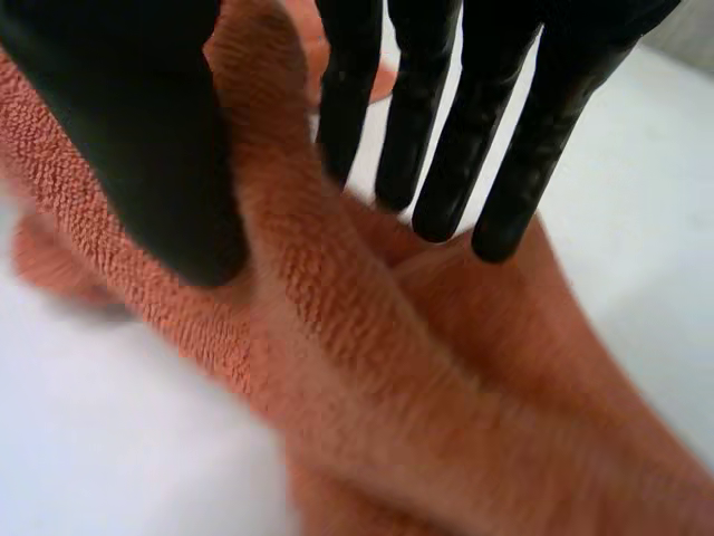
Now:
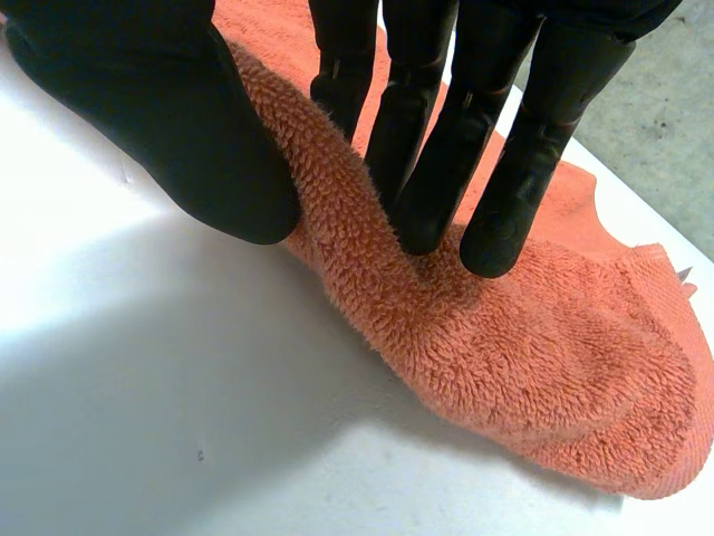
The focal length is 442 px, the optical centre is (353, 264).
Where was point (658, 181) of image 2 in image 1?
out of view
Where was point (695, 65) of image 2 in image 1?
out of view
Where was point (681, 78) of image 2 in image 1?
out of view
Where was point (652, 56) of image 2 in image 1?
out of view
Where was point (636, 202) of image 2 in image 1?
out of view
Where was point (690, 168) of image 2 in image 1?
out of view
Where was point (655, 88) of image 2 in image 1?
out of view
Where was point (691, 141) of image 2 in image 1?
out of view
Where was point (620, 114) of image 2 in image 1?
out of view
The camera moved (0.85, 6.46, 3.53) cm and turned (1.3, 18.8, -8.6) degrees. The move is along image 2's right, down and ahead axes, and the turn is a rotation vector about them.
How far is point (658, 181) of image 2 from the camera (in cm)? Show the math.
Same point in image 1: out of view, so can't triangulate
Estimated depth: about 56.0 cm
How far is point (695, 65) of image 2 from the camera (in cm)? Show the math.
Same point in image 1: out of view, so can't triangulate
Estimated depth: about 51.1 cm
